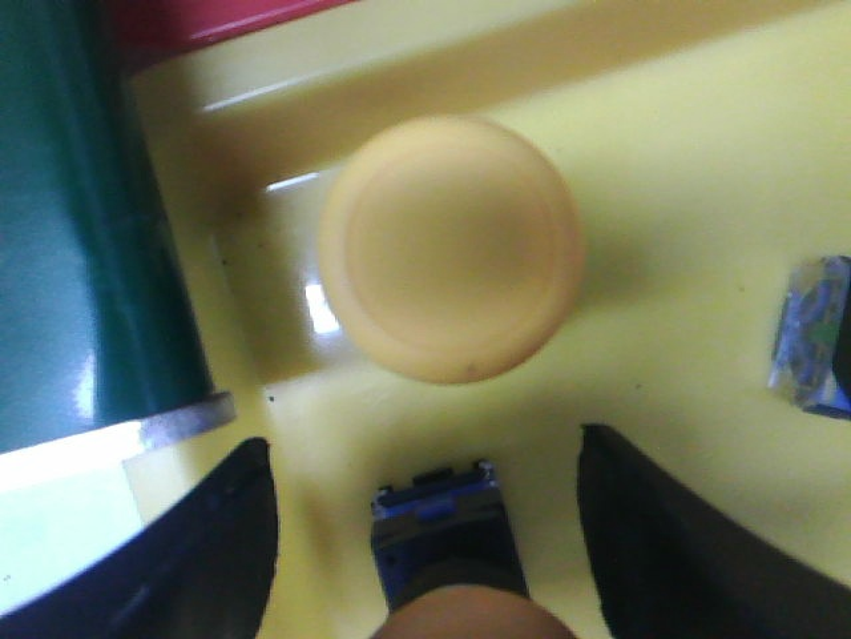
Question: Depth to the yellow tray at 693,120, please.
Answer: 17.1 cm.

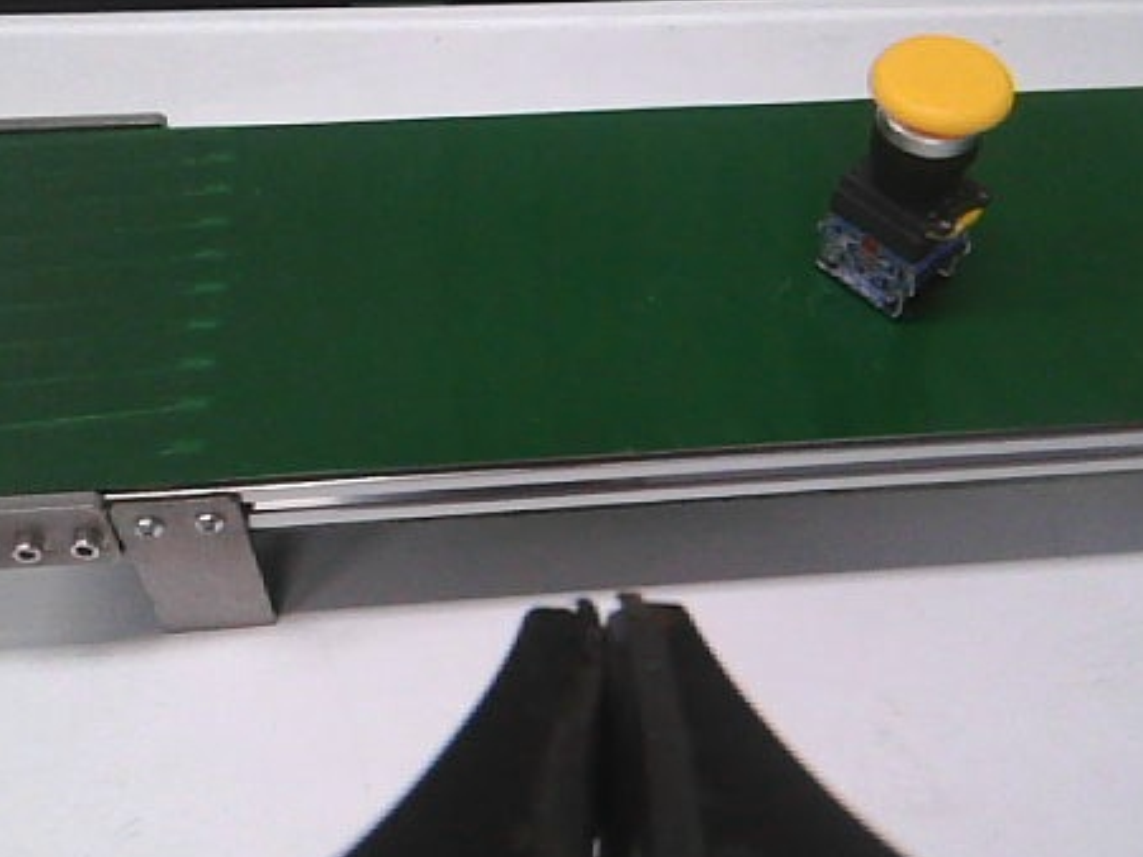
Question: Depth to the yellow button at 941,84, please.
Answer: 32.7 cm.

